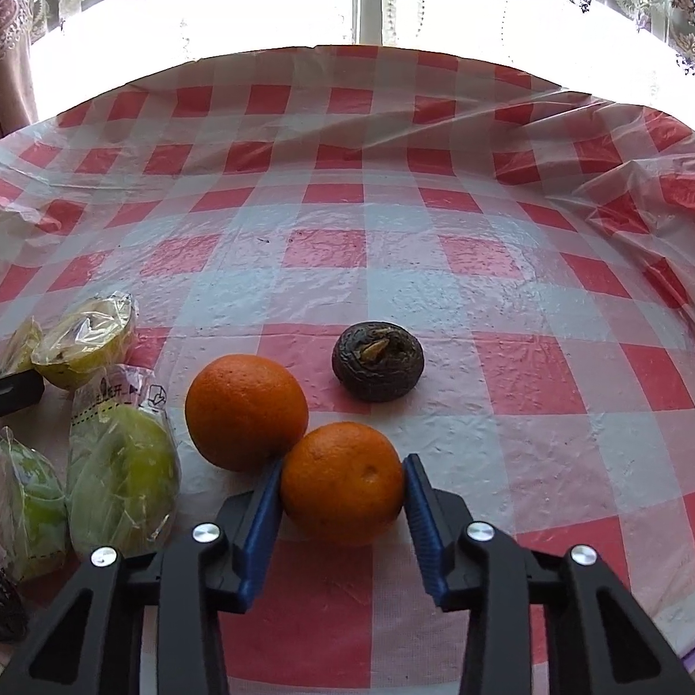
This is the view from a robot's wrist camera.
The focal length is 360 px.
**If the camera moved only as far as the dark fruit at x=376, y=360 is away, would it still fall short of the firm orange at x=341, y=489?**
no

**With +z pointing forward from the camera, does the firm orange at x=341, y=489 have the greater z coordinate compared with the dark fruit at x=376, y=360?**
no

